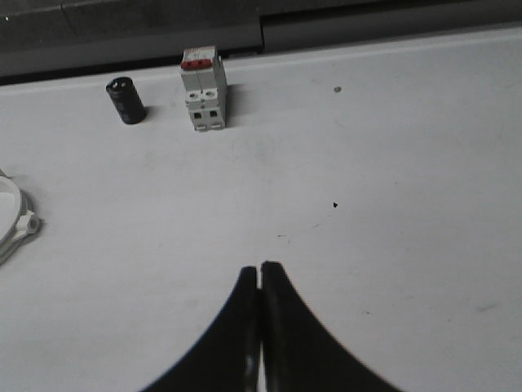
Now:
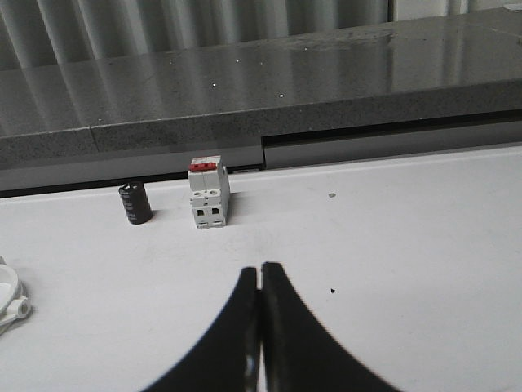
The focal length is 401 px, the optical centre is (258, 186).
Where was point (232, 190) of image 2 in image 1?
[229, 82]
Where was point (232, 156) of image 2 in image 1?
[227, 37]
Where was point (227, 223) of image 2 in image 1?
[226, 125]
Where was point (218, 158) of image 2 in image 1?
[212, 49]
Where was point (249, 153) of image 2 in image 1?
[246, 35]
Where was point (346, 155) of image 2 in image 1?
[355, 35]
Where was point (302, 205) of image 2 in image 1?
[305, 102]
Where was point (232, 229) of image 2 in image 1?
[233, 133]
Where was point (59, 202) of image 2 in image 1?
[42, 94]
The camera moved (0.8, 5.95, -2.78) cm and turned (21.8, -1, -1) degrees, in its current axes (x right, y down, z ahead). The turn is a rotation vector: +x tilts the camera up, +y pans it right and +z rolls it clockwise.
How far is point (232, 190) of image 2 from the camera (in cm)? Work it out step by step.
Match in image 1: (229, 82)
Lens distortion: small
With the camera's turn undone = (229, 82) rotated by (-21.8, 1, 1) degrees = (237, 237)
Disparity in y = 237 − 190 = 47 px
Pixels from centre = 237 − 186 = 51 px
Depth = (focal length × move down − pixels from centre × move ahead) ÷ disparity = (401 × 5.95 − 51 × (-2.78)) ÷ 47 = (2385.95 − (-141.78)) ÷ 47 = 2527.73 ÷ 47 = 53.8 cm
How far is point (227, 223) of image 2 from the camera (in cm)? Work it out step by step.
Match in image 1: (226, 125)
Lens distortion: small
With the camera's turn undone = (226, 125) rotated by (-21.8, 1, 1) degrees = (232, 279)
Disparity in y = 279 − 223 = 56 px
Pixels from centre = 279 − 186 = 93 px
Depth = (focal length × move down − pixels from centre × move ahead) ÷ disparity = (401 × 5.95 − 93 × (-2.78)) ÷ 56 = (2385.95 − (-258.54)) ÷ 56 = 2644.49 ÷ 56 = 47.2 cm
